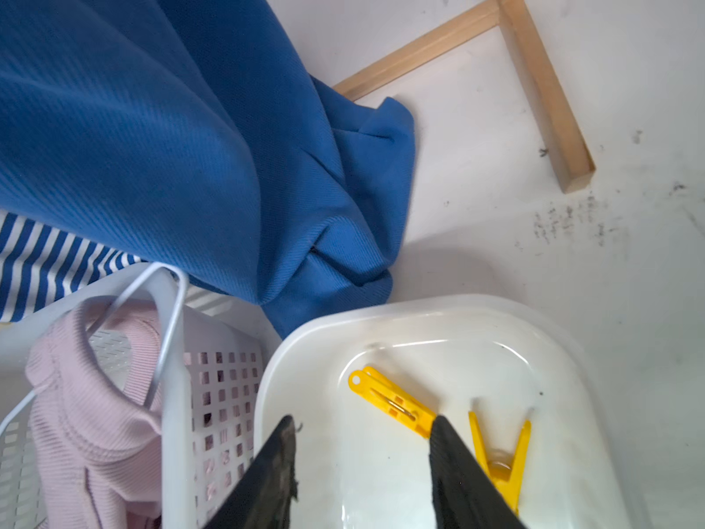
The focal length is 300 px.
The camera is separated from the white tray at (572, 368) by 0.111 meters.
As for the spot at pixel (184, 426) and the spot at pixel (445, 37), the farther away is the spot at pixel (445, 37).
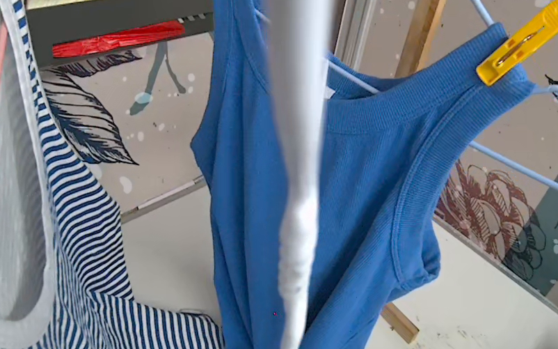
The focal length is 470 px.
The camera is separated from the yellow clothespin at (527, 37) by 0.256 meters.
As for the spot at pixel (463, 306) and the spot at pixel (109, 285), the farther away is the spot at pixel (463, 306).
